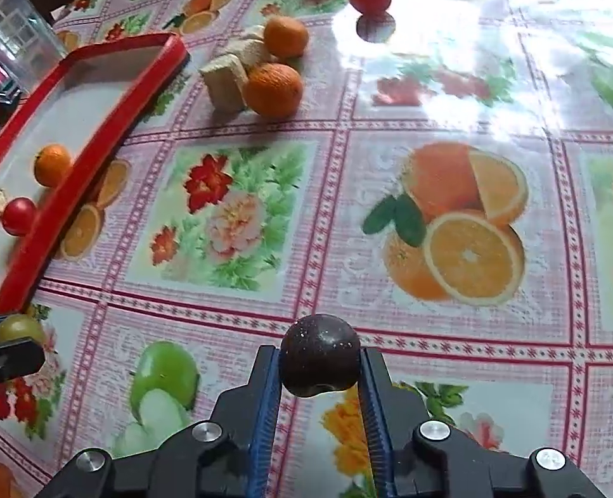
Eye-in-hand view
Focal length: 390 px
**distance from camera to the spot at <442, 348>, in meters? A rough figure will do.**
About 0.15 meters from the camera.

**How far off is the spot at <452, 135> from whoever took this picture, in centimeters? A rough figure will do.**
Roughly 20 centimeters from the viewpoint.

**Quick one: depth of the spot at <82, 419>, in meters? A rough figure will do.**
Maybe 0.18 meters.

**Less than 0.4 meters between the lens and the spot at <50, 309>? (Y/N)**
Y

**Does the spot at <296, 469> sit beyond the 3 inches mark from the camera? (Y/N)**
Y

